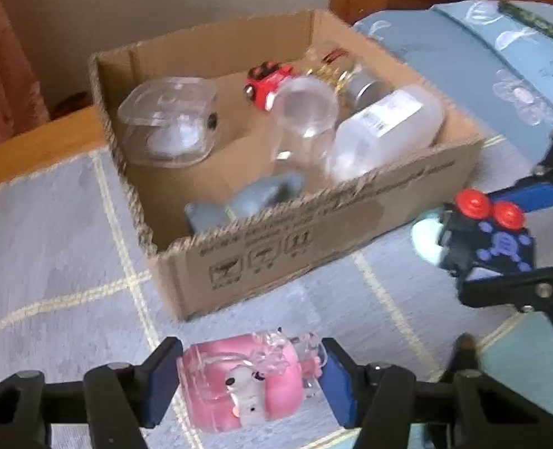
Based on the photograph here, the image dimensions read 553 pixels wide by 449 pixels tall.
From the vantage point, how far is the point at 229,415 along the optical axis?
12.2 centimetres

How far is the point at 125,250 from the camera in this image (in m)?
0.285

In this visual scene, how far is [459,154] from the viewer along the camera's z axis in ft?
0.887

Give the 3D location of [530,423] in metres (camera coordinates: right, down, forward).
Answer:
(0.054, 0.040, 0.067)

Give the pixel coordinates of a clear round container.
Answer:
(167, 125)

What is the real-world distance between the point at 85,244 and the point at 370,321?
8.27 inches

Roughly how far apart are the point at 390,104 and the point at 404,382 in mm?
234

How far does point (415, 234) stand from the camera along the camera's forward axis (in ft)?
0.974

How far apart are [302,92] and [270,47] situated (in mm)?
146

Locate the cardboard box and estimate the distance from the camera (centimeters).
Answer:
(312, 231), 24.8 centimeters

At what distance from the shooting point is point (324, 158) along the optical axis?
33.0 cm

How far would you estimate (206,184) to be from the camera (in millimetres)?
307

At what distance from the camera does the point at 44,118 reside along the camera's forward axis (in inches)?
26.34

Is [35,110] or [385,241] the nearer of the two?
[385,241]

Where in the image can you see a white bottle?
(384, 125)

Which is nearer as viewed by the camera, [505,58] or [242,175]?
[242,175]

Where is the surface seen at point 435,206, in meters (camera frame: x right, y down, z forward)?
(0.125, -0.015, 0.312)

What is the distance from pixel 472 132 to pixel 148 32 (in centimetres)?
79.7

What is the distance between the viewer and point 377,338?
10.10 inches

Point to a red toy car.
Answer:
(268, 84)

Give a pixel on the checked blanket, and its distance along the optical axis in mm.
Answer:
(33, 276), 262 mm

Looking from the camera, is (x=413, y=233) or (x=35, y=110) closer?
(x=413, y=233)

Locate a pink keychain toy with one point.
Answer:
(242, 384)
